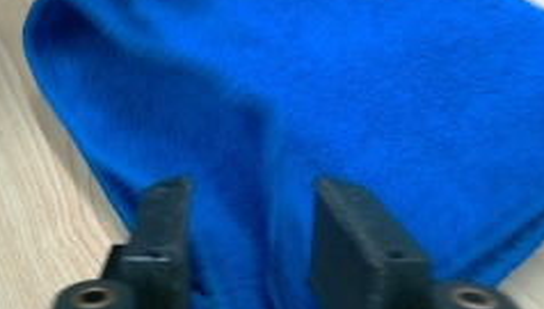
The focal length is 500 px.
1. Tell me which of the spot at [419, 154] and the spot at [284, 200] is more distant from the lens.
The spot at [419, 154]
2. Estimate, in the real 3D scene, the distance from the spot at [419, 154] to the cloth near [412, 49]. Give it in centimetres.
3.8cm
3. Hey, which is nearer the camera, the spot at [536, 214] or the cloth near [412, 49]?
The spot at [536, 214]
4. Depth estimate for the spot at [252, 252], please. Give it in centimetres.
11.7cm
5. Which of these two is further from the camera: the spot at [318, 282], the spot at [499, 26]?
The spot at [499, 26]
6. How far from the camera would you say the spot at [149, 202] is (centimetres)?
8.9cm
